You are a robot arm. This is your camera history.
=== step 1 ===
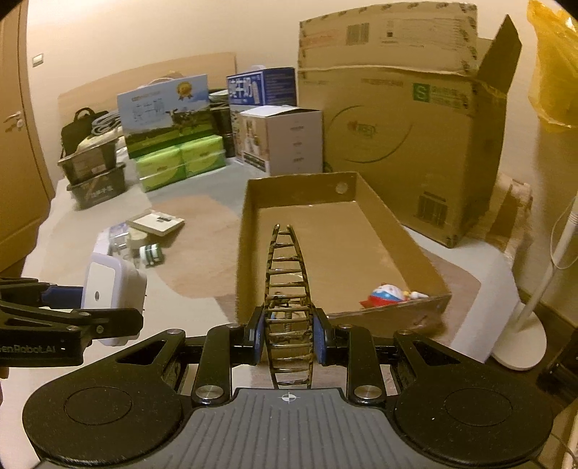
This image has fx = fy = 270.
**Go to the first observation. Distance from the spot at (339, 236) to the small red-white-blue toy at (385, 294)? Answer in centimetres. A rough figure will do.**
Around 18cm, point to point.

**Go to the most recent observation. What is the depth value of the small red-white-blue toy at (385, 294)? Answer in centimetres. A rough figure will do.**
That's 27cm.

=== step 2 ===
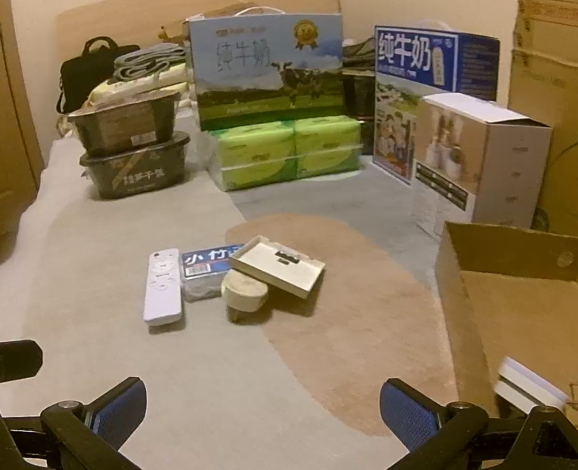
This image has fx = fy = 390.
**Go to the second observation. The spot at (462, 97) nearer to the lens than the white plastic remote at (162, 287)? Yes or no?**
No.

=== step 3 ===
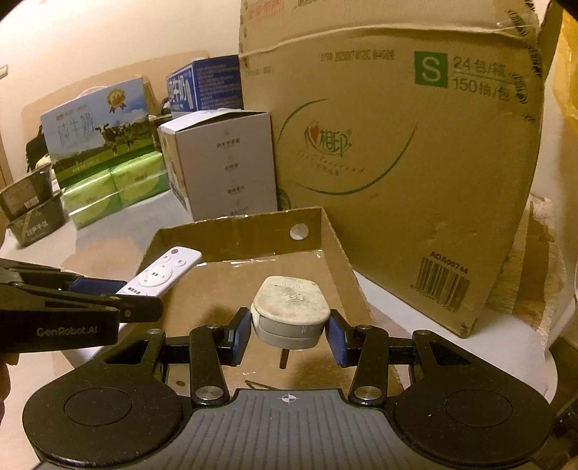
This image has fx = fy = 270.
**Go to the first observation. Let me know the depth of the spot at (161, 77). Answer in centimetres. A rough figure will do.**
138cm or so.

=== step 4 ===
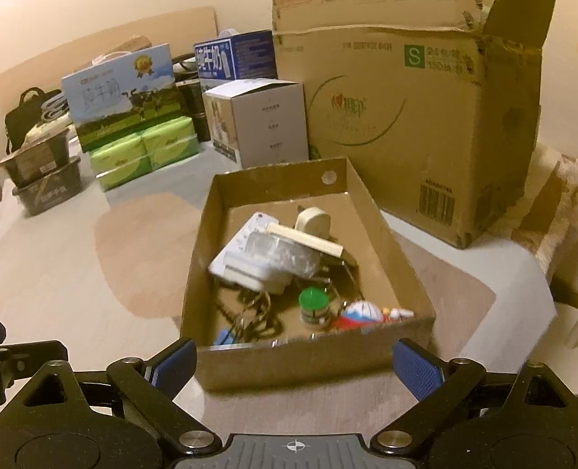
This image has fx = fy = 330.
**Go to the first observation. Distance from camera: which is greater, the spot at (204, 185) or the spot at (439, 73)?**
The spot at (204, 185) is the more distant one.

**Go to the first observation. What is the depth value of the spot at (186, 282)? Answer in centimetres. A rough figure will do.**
The depth is 37cm.

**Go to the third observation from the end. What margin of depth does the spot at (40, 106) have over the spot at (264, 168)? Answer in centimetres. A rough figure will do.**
Depth difference is 80cm.

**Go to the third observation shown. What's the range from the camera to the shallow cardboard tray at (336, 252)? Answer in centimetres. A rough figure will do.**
It's about 28cm away.

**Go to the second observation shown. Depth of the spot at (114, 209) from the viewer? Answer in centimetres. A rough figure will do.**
It's 63cm away.

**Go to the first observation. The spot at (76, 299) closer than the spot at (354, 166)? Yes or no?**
Yes.

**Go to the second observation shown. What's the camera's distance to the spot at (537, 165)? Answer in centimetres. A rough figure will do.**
Roughly 43cm from the viewpoint.

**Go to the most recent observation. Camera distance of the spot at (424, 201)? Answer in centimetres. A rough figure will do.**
I'd estimate 43cm.

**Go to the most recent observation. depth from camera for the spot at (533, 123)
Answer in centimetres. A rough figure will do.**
42cm.

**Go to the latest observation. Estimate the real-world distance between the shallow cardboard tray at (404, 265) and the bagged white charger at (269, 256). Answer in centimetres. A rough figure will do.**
Estimated: 13cm.

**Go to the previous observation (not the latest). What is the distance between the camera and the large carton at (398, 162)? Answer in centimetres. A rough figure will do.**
The camera is 22cm from the large carton at (398, 162).

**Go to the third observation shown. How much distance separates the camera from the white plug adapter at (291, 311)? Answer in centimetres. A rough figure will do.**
Roughly 13cm from the viewpoint.

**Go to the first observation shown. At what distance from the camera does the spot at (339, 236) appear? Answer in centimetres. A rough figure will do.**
Depth: 44cm.

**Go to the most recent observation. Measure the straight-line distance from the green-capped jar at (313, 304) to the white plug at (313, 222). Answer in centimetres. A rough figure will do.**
Estimated: 13cm.

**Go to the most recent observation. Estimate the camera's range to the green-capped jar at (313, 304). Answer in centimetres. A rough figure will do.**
I'd estimate 32cm.

